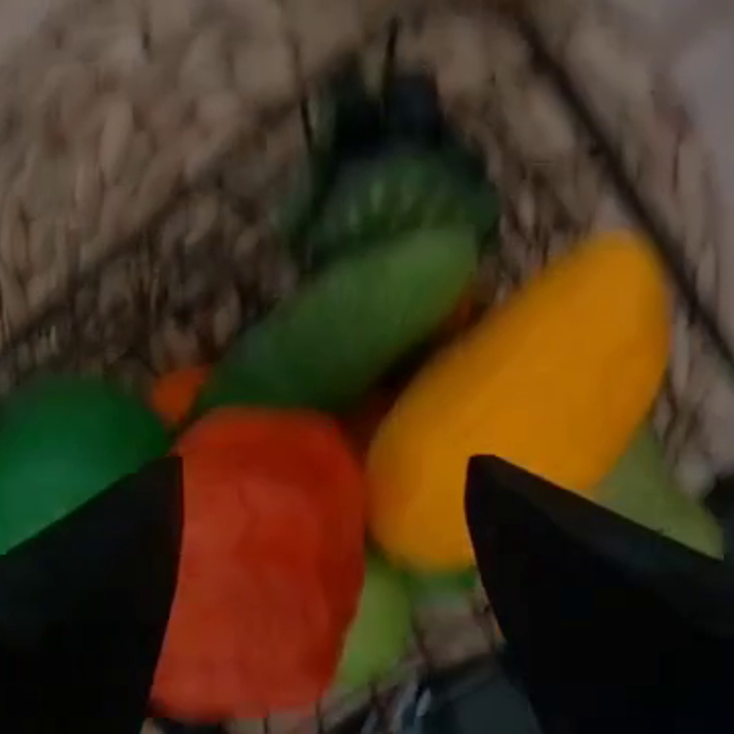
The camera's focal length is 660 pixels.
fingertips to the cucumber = Right 0.015 meters, up 0.009 meters, forward 0.086 meters
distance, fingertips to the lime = 0.106 meters
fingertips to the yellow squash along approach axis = 0.068 meters
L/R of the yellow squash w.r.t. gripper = Right
